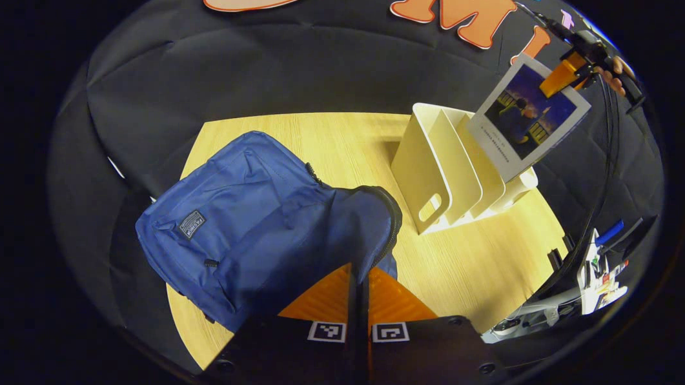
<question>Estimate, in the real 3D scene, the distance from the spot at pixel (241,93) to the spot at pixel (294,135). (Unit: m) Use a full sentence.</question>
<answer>The actual distance between the spot at pixel (241,93) and the spot at pixel (294,135) is close to 0.203 metres.</answer>
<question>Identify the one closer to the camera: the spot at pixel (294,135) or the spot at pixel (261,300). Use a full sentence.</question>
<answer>Depth-wise, of the spot at pixel (294,135) and the spot at pixel (261,300), the nearer is the spot at pixel (261,300).</answer>
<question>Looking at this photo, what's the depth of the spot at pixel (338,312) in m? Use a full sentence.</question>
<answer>In this image, the depth of the spot at pixel (338,312) is roughly 0.084 metres.</answer>
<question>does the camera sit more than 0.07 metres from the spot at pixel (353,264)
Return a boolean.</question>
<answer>true</answer>
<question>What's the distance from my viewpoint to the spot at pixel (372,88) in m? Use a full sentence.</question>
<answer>From the lens, the spot at pixel (372,88) is about 0.513 metres away.</answer>
